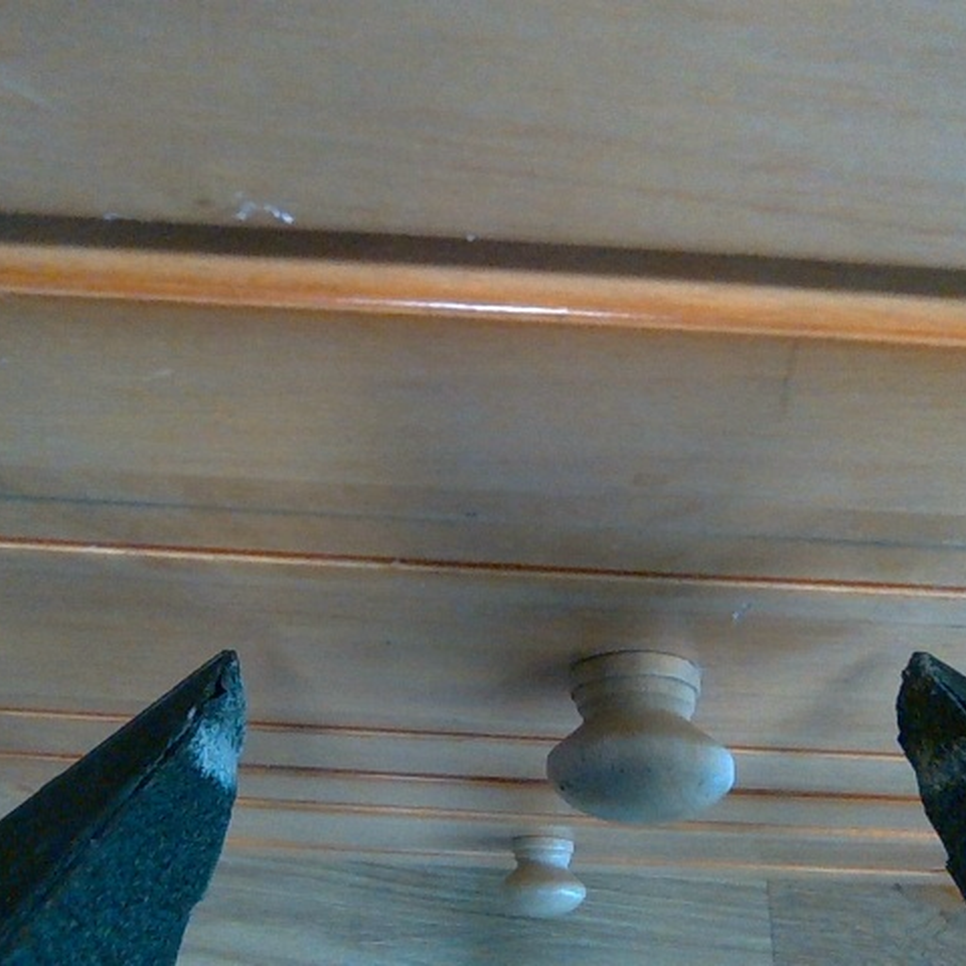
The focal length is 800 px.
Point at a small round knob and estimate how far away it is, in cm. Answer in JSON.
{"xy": [540, 890], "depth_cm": 23.5}
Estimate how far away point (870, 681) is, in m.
0.116
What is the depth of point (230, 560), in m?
0.092
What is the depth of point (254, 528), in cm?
8.6
